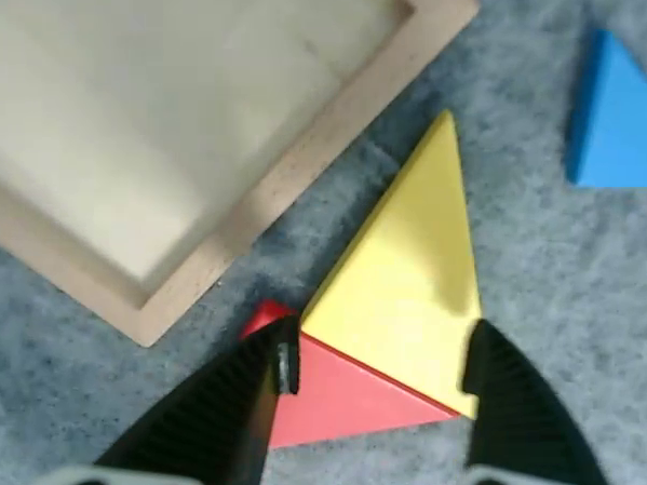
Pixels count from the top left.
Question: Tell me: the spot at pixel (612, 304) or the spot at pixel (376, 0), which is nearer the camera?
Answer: The spot at pixel (376, 0), by the look of it.

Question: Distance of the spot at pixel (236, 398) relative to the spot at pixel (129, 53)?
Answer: Roughly 8.1 centimetres in a straight line.

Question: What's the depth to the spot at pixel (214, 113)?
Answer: I'd say 11.8 centimetres.

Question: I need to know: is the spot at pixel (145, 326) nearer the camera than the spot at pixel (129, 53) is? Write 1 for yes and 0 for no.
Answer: 0

